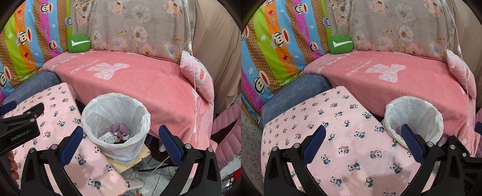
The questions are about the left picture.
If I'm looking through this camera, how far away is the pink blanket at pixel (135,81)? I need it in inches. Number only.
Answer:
18.4
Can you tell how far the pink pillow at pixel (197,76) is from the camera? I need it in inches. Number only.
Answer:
16.9
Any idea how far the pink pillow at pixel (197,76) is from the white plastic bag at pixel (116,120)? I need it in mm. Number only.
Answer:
579
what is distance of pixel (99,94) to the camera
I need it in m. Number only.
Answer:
0.487
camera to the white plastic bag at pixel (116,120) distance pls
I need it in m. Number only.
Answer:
0.505
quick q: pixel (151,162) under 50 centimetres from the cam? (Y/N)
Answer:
N
